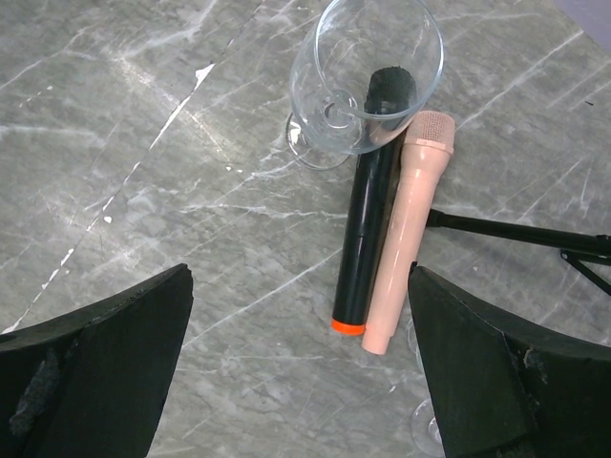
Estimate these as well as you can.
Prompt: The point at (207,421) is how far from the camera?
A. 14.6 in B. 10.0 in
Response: A. 14.6 in

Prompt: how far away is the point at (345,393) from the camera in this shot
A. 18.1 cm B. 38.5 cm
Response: B. 38.5 cm

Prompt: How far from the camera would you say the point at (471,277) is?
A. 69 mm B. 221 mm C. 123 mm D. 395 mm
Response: D. 395 mm

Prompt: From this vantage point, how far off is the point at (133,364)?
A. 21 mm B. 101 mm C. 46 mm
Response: B. 101 mm

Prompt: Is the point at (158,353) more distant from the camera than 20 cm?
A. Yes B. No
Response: B. No

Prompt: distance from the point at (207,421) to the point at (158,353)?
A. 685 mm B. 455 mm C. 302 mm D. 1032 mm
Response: C. 302 mm

